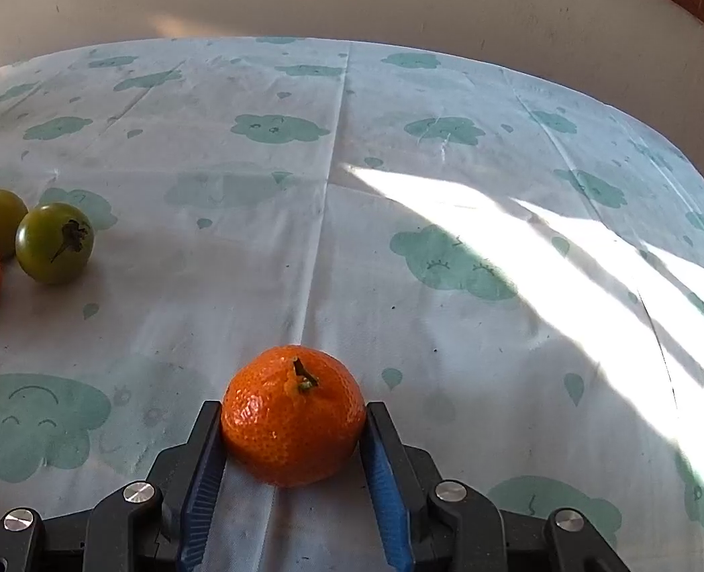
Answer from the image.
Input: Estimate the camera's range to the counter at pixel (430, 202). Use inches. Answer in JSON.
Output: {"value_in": 8.5}
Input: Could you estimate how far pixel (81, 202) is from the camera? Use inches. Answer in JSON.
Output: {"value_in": 7.5}
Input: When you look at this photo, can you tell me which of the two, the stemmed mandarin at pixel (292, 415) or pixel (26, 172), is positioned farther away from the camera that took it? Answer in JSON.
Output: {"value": "pixel (26, 172)"}
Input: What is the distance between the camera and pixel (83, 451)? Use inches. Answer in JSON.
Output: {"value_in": 4.1}
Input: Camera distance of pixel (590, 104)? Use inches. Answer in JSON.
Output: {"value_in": 16.8}
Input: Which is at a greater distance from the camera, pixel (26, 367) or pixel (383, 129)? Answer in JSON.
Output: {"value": "pixel (383, 129)"}
